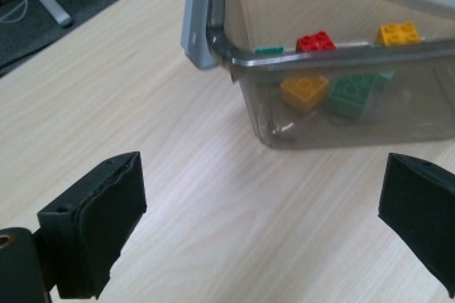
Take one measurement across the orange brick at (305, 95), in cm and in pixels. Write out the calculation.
True span ≈ 2.6 cm
Opposite edges: (282, 95), (325, 95)
Apparent span = 325 - 282 = 43 px
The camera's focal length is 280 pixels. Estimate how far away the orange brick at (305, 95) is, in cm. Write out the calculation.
Depth = focal length × true span / apparent span = 280 × 2.6 / 43 = 16.9 cm
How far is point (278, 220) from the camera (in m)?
0.228
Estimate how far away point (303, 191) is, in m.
0.236
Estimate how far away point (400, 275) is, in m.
0.199
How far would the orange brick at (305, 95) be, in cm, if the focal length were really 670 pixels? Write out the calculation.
Depth = focal length × true span / apparent span = 670 × 2.6 / 43 = 40.5 cm
